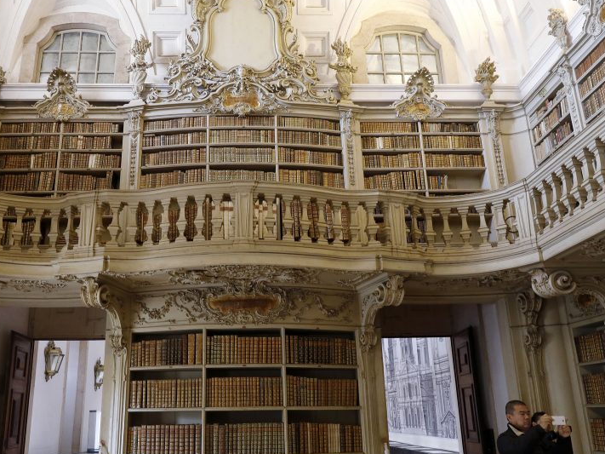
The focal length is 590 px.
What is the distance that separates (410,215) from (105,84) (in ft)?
14.0

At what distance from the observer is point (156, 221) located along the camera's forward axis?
5.45m

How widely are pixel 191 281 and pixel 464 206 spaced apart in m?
2.85

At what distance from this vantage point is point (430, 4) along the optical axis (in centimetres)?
856

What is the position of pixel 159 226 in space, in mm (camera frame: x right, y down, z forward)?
(-1347, -8, 5427)

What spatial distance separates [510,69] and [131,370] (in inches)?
237

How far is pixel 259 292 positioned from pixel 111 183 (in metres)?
2.36

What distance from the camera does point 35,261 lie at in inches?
211

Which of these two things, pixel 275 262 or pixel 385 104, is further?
pixel 385 104

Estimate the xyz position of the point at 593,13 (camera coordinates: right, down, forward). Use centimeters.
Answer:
(291, -214, 613)

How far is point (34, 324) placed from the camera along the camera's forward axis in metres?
7.60

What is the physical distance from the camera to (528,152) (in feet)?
23.9

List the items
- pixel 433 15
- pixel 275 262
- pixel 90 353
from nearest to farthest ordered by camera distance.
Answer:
pixel 275 262 → pixel 433 15 → pixel 90 353

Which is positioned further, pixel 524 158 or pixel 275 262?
pixel 524 158

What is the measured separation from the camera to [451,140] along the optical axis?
24.3 ft

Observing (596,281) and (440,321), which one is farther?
(440,321)

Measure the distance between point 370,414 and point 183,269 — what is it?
8.04 ft

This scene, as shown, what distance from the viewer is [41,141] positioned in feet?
22.8

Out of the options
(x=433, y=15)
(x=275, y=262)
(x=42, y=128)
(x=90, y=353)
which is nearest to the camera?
(x=275, y=262)

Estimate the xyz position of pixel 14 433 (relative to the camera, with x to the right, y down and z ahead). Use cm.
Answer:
(-364, 261, 715)

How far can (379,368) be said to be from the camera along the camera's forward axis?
625 centimetres

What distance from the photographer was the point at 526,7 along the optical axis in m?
7.69

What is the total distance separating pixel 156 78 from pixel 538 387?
584 centimetres
